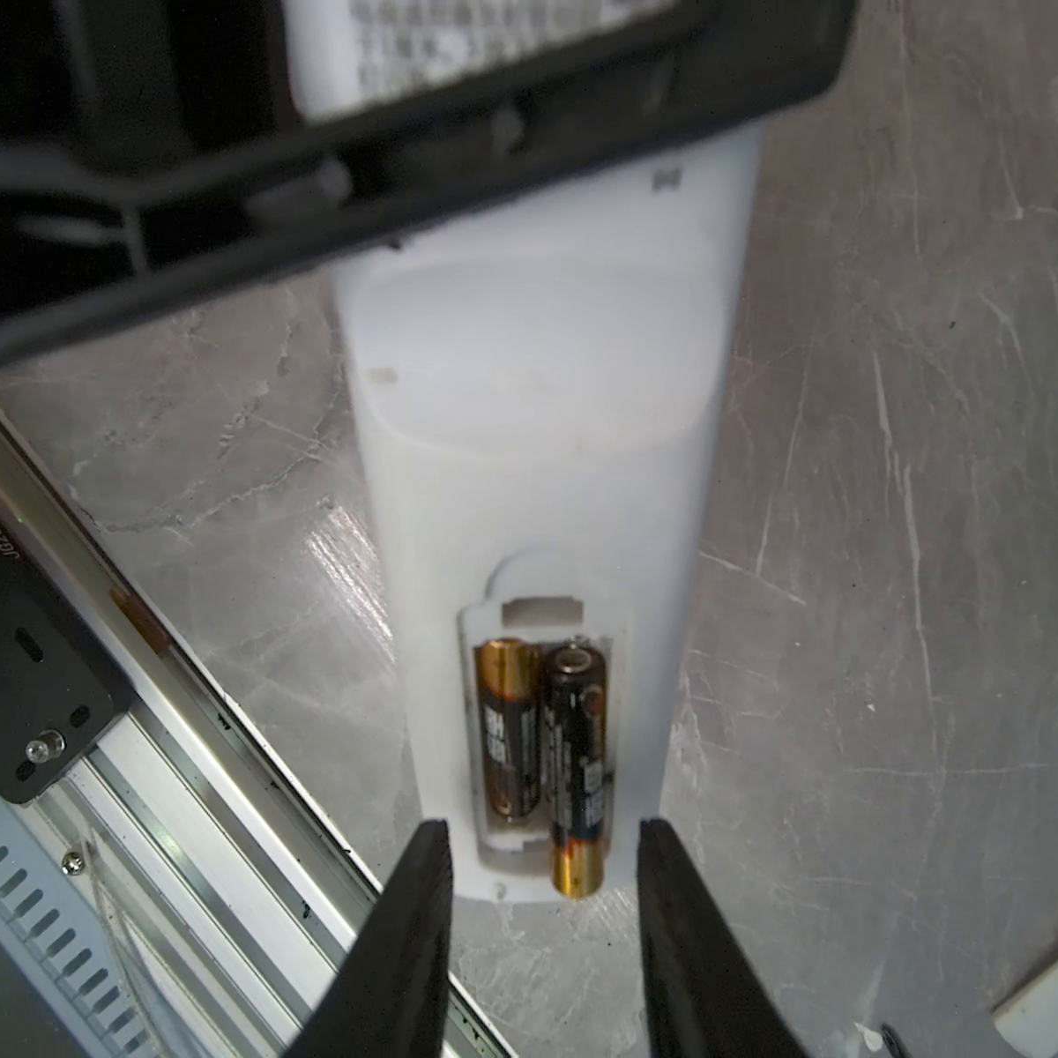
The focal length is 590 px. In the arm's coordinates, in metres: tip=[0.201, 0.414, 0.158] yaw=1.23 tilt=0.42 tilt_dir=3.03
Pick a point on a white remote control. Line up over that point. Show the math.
White remote control: pixel (533, 413)
Spot straight below the gripper: (552, 816)
Gap right in the picture ≈ 0.001 m
Gap up in the picture ≈ 0.063 m
Picture right, in the arm's axes = (cos(yaw), sin(yaw)) = (cos(1.23), sin(1.23)) = (0.334, 0.942)
Picture up, in the arm's axes = (-sin(yaw), cos(yaw)) = (-0.942, 0.334)
Move = gap right × picture right + gap up × picture up = 0.001 × (0.334, 0.942) + 0.063 × (-0.942, 0.334) = (-0.059, 0.022) m
Target = tip + move = (0.201, 0.414) + (-0.059, 0.022) = (0.142, 0.436) m
Length of the move = √((-0.059)² + 0.022²) = 0.063 m
Lined up before moving (within 0.02 m)? 0.063 ≥ 0.02, so no
